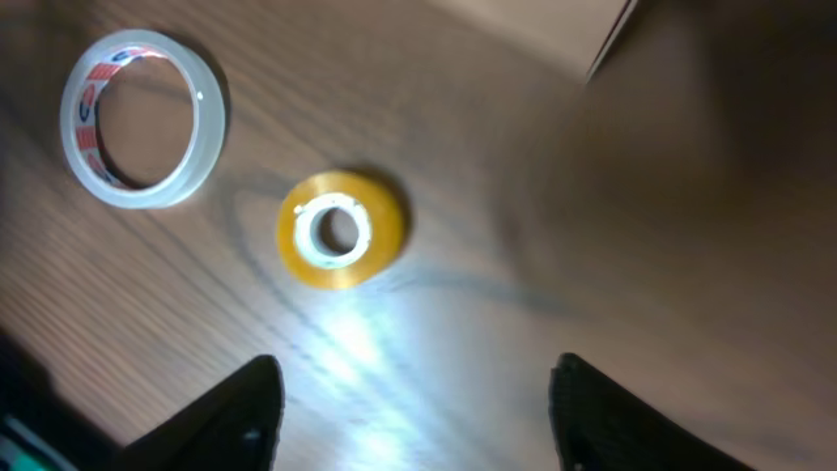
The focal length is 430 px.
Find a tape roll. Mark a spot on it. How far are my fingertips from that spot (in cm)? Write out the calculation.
Where the fingertips would meet: at (413, 389), depth ~ 9.5 cm
Tape roll: at (132, 45), depth ~ 22.3 cm
Forward = object depth - fingertip depth = 22.3 - 9.5 = 12.8 cm
Right of the fingertips ~ -14.9 cm
Down from the fingertips ~ -13.5 cm
Total distance = sqrt(forward**2 + right**2 + down**2) = sqrt(12.8**2 + (-14.9)**2 + (-13.5)**2) = 23.8 cm
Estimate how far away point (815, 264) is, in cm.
16.8
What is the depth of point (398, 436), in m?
0.208
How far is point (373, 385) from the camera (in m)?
0.210
